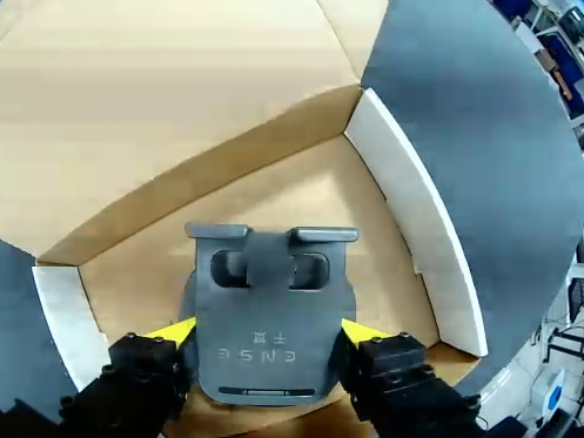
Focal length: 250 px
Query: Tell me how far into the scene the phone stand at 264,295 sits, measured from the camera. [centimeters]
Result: 9.2 cm.
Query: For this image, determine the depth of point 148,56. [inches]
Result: 2.8 in.
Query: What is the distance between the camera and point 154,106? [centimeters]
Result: 7.8 cm.
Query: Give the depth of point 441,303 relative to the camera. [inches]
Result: 4.2 in.
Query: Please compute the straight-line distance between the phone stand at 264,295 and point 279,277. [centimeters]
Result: 0.9 cm.
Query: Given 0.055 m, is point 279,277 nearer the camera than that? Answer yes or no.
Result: No.
